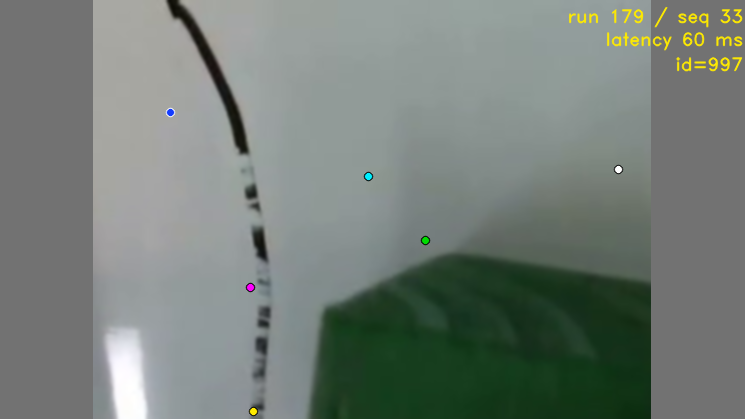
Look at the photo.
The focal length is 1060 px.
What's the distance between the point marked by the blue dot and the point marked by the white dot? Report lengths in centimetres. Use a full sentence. From the point marked by the blue dot to the point marked by the white dot it is 6.8 cm.
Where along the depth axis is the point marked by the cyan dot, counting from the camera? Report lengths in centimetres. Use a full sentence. The point marked by the cyan dot sits 15.4 cm from the camera.
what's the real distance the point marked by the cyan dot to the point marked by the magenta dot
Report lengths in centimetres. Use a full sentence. The point marked by the cyan dot and the point marked by the magenta dot sit about 2.5 cm from each other.
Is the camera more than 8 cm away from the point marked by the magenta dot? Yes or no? Yes
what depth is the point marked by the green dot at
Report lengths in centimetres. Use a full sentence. The photo places the point marked by the green dot at a depth of 15.2 cm.
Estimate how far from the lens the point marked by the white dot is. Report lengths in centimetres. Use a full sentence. Seen from the camera, the point marked by the white dot lies at a depth of 14.3 cm.
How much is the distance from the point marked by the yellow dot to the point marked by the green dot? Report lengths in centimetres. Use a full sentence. A string stretched from the point marked by the yellow dot to the point marked by the green dot would measure 3.7 cm.
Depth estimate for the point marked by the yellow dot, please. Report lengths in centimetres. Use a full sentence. From the lens, the point marked by the yellow dot is about 16.2 cm away.
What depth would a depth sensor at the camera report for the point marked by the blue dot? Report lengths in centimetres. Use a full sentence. The distance from the camera to the point marked by the blue dot comes out to 16.4 cm.
